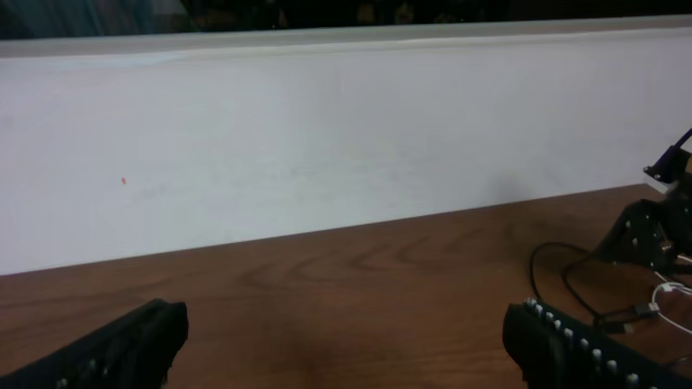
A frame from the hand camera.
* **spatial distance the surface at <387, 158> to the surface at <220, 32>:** 34.6 cm
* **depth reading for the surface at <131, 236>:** 63.0 cm
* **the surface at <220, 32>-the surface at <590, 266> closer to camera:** The surface at <220, 32>
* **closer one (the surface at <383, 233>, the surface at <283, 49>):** The surface at <283, 49>
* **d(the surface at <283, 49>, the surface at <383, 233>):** 40.1 cm
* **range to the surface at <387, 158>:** 66.2 cm
